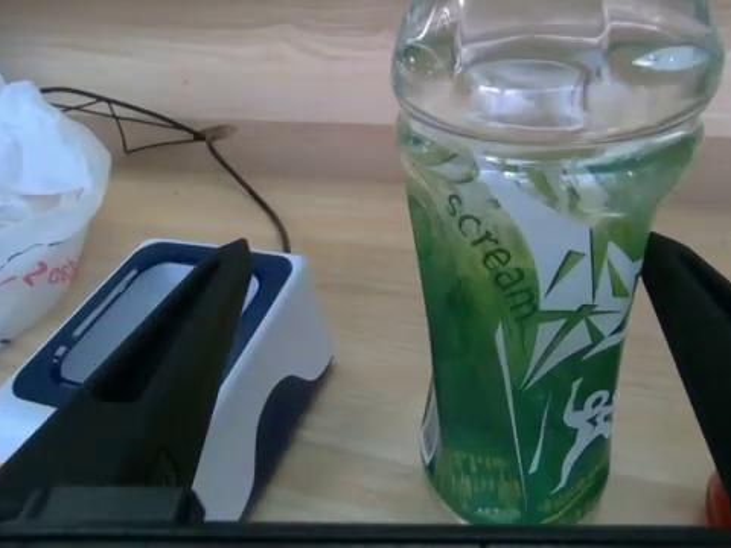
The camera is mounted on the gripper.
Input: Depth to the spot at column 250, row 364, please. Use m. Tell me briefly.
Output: Estimated at 0.189 m.
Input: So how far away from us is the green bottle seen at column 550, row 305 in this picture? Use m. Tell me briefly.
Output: 0.099 m, roughly.
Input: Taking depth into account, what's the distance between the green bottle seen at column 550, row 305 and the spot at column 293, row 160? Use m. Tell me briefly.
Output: Around 0.408 m, point to point.
